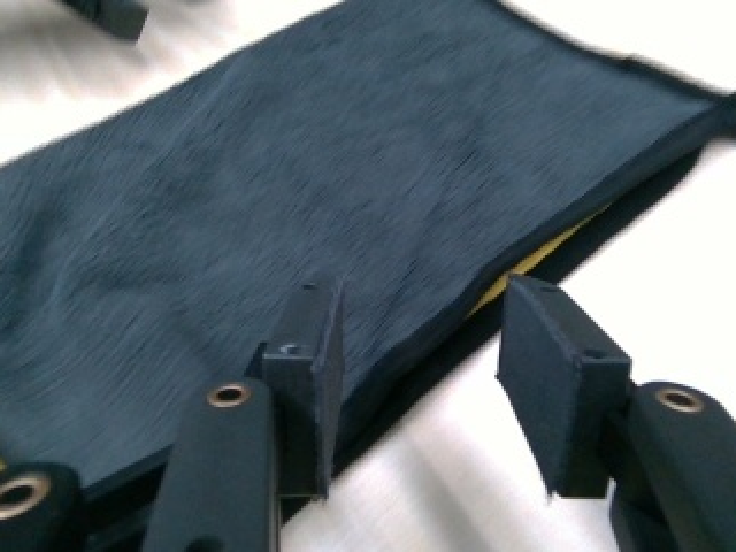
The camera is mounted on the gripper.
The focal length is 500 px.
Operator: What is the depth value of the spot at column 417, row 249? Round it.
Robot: Somewhere near 0.17 meters.
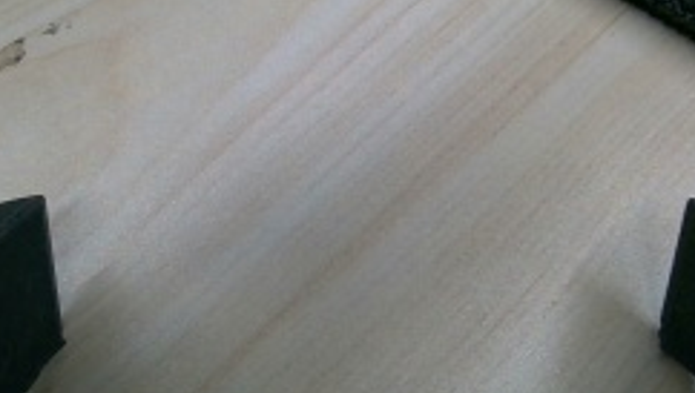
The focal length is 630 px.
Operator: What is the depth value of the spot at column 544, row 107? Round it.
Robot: Somewhere near 0.12 meters.
